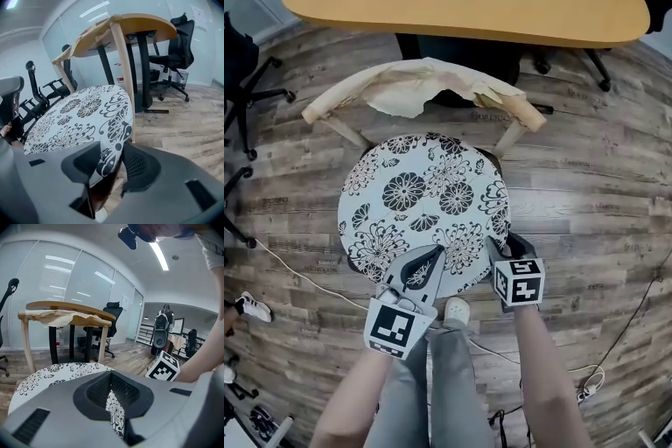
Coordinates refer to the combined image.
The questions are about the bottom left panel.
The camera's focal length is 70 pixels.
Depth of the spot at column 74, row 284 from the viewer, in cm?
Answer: Looks like 102.4 centimetres.
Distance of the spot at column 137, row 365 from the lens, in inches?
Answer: Roughly 47.7 inches from the viewpoint.
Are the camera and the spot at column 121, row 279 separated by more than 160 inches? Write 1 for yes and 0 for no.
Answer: 0
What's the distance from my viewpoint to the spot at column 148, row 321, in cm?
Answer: Roughly 309.7 centimetres from the viewpoint.
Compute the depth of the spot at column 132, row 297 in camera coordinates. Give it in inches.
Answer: Approximately 89.0 inches.
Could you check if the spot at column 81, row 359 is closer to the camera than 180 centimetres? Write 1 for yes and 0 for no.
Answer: 1
